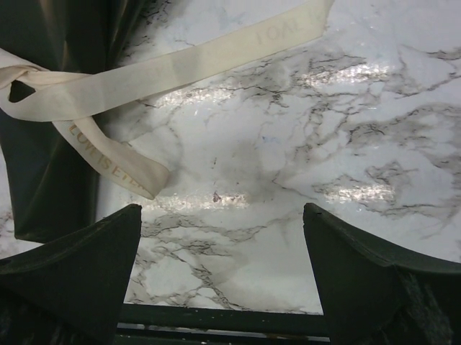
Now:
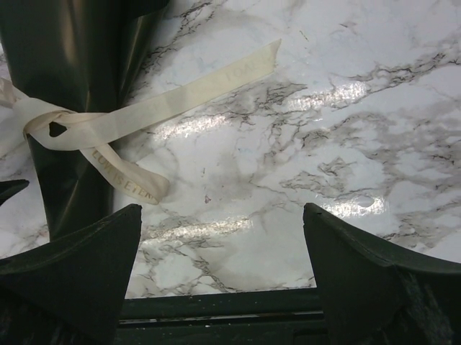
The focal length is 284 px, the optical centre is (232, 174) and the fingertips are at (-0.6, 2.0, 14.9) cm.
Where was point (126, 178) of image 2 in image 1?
[114, 163]
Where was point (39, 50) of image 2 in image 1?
out of view
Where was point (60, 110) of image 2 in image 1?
[25, 64]
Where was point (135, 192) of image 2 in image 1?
[125, 180]
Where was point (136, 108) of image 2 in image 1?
[131, 70]
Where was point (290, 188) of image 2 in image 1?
[325, 194]
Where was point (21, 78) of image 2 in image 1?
out of view
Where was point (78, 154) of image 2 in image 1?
[50, 128]
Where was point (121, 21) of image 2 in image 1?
out of view
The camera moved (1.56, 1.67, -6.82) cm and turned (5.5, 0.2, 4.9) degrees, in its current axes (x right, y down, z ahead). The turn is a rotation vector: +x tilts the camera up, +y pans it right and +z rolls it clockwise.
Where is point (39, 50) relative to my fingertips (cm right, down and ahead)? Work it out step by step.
Match in image 1: out of view, so can't triangulate
Estimated depth ~ 24.6 cm
Right of the camera ~ -17.0 cm
Down from the camera ~ -10.9 cm
Offset = (right, down, depth) - fingertips = (-17.0, -10.9, 24.6) - (-0.6, 2.0, 14.9) = (-16.4, -12.9, 9.7) cm
Between the fingers? no
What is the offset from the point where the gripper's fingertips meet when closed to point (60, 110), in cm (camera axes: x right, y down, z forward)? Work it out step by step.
Match in image 1: (25, 64)
Lens distortion: small
With the camera's turn undone = (25, 64) rotated by (-5.5, -0.2, -4.9) degrees = (22, 111)
Disparity in x = 22 - 60 = -38 px
Pixels from centre = 22 - 232 = -210 px
Depth = (focal length * move right - pixels from centre * move ahead) / disparity = (284 * 1.56 - (-210) * (-6.82)) / (-38) = (443.04 - 1432.2) / (-38) = -989.16 / (-38) = 26.0 cm
Right of the camera ~ -16.0 cm
Down from the camera ~ -5.9 cm
Offset = (right, down, depth) - fingertips = (-16.0, -5.9, 26.0) - (-0.6, 2.0, 14.9) = (-15.4, -7.9, 11.1) cm
Between the fingers? no
